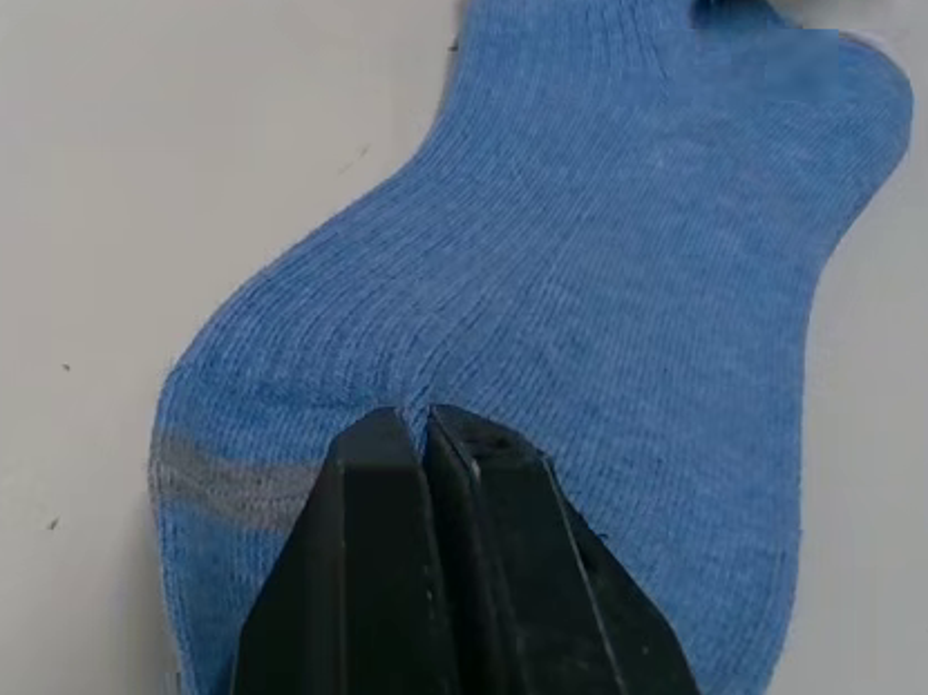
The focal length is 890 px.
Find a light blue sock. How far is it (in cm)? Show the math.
Pixel: (589, 267)
Edge pixels: (255, 278), (798, 413)
Apparent size = √((798 - 255)² + (413 - 278)²) = 560 px
Physical size ≈ 8.1 cm
Depth = focal length × physical size / apparent size = 890 × 8.1 / 560 = 12.9 cm
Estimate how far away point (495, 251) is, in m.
0.13
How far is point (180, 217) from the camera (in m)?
0.16
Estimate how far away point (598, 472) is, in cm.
11.2
